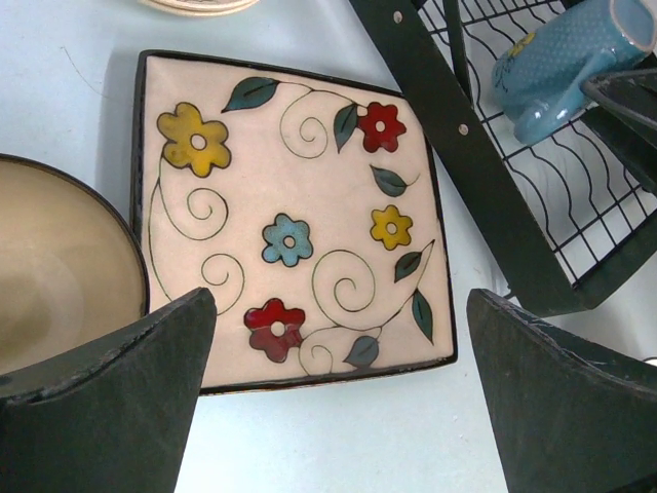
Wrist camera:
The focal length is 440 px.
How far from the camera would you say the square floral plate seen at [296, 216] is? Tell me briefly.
Approximately 299 mm.
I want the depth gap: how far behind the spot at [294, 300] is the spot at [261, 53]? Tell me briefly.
51 mm, approximately.
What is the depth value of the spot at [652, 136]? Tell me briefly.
I'd estimate 269 mm.
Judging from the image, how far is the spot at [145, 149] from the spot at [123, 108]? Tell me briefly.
Straight line: 44 mm.
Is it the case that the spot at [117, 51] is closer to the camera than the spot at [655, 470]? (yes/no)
no
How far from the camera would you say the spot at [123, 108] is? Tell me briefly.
284 mm or so.
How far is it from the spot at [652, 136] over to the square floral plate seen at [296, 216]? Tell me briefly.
~233 mm
